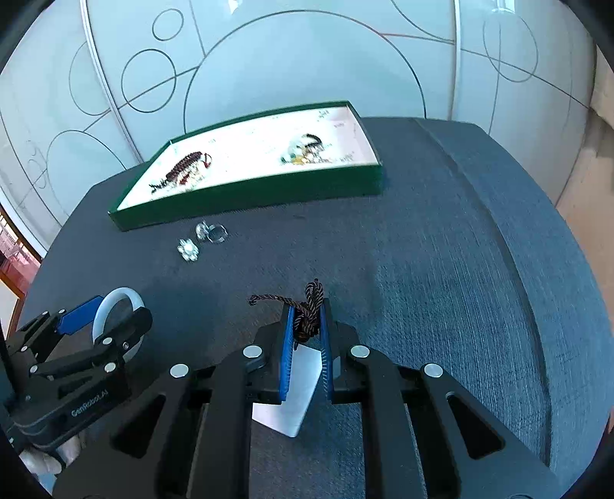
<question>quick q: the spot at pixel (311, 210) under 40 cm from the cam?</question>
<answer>yep</answer>
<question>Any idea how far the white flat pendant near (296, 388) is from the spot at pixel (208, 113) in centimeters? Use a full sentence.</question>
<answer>Between the white flat pendant near (296, 388) and the spot at pixel (208, 113), the distance is 48.1 cm.</answer>
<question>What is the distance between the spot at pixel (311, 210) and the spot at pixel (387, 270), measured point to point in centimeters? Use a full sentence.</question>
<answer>The spot at pixel (387, 270) lies at a distance from the spot at pixel (311, 210) of about 8.9 cm.</answer>
